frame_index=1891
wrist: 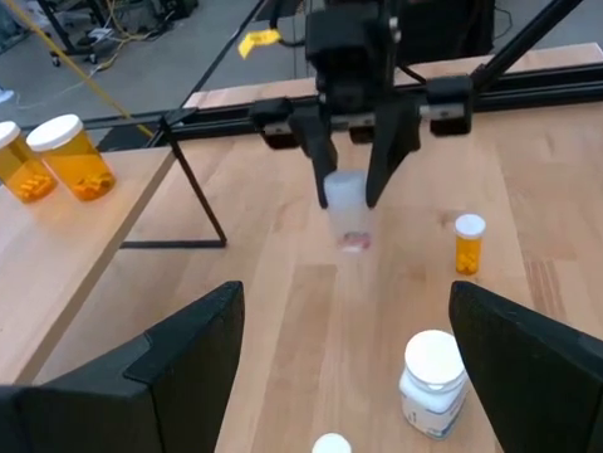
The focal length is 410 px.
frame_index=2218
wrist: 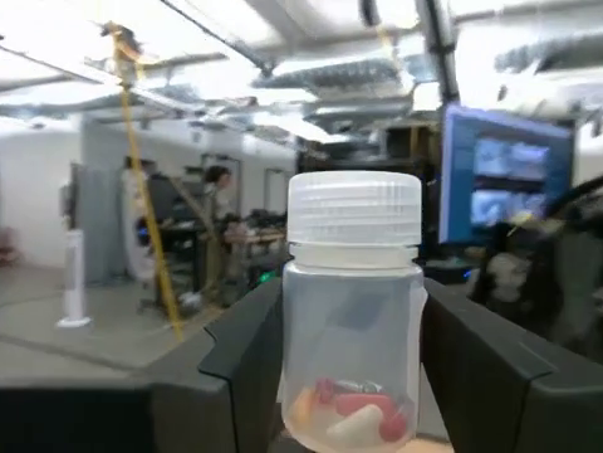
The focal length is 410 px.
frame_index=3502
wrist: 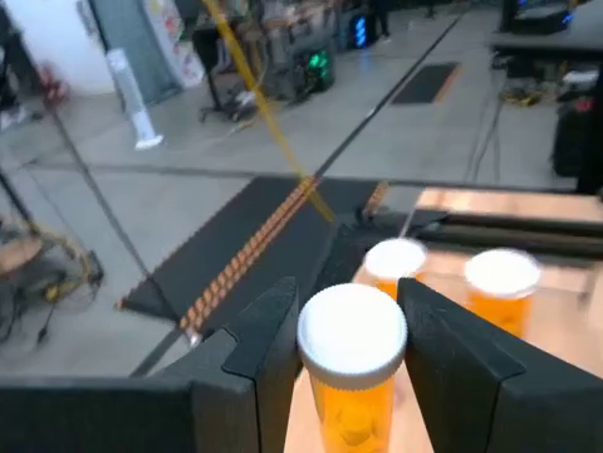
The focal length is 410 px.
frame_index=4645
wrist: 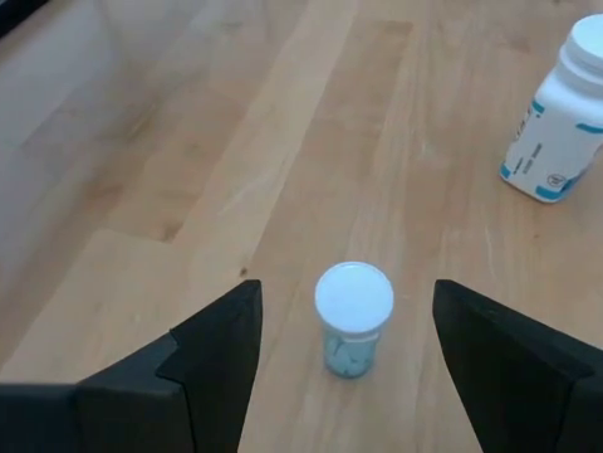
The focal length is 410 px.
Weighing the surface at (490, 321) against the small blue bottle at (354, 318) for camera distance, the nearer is the surface at (490, 321).
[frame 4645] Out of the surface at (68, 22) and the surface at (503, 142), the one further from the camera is the surface at (68, 22).
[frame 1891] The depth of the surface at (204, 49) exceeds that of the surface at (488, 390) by 338 cm.
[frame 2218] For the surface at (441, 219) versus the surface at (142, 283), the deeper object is the surface at (142, 283).
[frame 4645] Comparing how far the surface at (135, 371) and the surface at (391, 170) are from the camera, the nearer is the surface at (135, 371).
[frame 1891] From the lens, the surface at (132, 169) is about 40 cm away.
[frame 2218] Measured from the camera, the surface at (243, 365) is 7 cm away.
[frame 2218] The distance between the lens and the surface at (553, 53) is 347 cm.
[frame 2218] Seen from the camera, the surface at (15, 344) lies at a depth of 323 cm.
